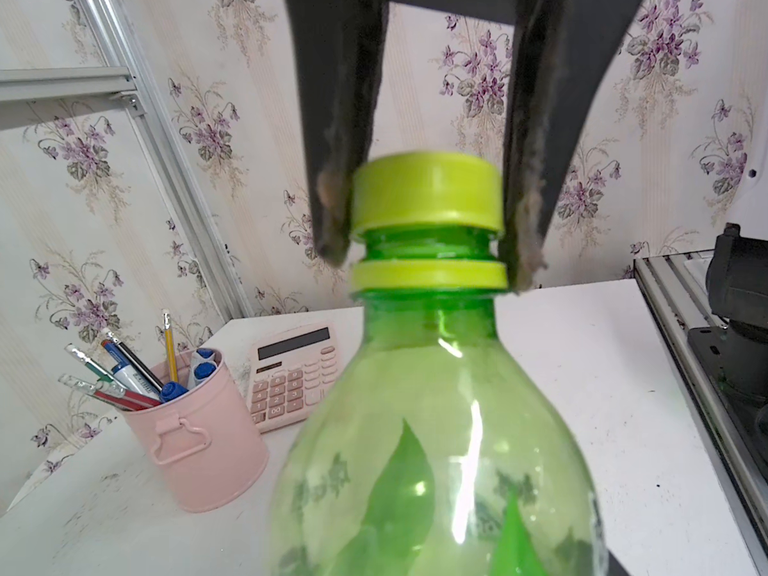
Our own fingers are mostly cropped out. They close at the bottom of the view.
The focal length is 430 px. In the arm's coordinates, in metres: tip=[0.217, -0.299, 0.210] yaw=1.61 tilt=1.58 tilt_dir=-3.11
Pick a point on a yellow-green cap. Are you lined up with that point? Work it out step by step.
Yellow-green cap: pixel (427, 195)
Where the gripper would land if lowered straight down: (449, 564)
Offset right in the image ≈ 0.010 m (as if seen from straight overhead; perspective puts the point's pixel left of the landing spot)
Offset up in the image ≈ 0.011 m
Image right, in the arm's axes = (cos(yaw), sin(yaw)) = (cos(1.61), sin(1.61)) = (-0.039, 0.999)
Image up, in the arm's axes = (-sin(yaw), cos(yaw)) = (-0.999, -0.039)
Move = offset right × image right + offset up × image up = 0.010 × (-0.039, 0.999) + 0.011 × (-0.999, -0.039) = (-0.011, 0.010) m
Target = tip + move = (0.217, -0.299) + (-0.011, 0.010) = (0.206, -0.289) m
Length of the move = √((-0.011)² + 0.010²) = 0.015 m
Lined up (within 0.02 m)? 0.015 < 0.02, so yes
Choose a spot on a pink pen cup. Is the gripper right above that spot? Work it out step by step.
Pink pen cup: pixel (199, 434)
Where the gripper would land if lowered straight down: (449, 564)
Offset right in the image ≈ -0.244 m
Offset up in the image ≈ 0.236 m
Image right, in the arm's axes = (cos(yaw), sin(yaw)) = (cos(1.61), sin(1.61)) = (-0.039, 0.999)
Image up, in the arm's axes = (-sin(yaw), cos(yaw)) = (-0.999, -0.039)
Move = offset right × image right + offset up × image up = -0.244 × (-0.039, 0.999) + 0.236 × (-0.999, -0.039) = (-0.226, -0.253) m
Target = tip + move = (0.217, -0.299) + (-0.226, -0.253) = (-0.009, -0.552) m
Length of the move = √((-0.226)² + (-0.253)²) = 0.339 m
Lined up (within 0.02 m)? 0.339 ≥ 0.02, so no
